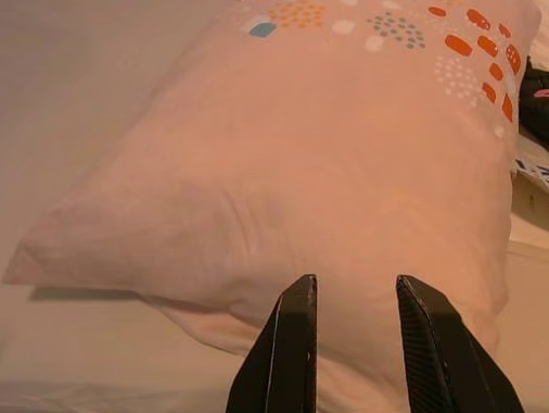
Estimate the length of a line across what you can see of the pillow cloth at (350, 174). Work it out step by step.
True span ~ 32.4 cm
Opposite edges: (160, 89), (506, 244)
Apparent span = sqrt((506 - 160)**2 + (244 - 89)**2) = 379 px
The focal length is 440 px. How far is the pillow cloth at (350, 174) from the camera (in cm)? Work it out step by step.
Depth = focal length * true span / apparent span = 440 * 32.4 / 379 = 37.6 cm
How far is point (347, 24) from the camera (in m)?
0.423
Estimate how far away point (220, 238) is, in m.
0.323
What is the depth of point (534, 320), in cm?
45.4
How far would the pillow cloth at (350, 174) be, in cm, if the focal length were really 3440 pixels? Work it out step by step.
Depth = focal length * true span / apparent span = 3440 * 32.4 / 379 = 294.1 cm
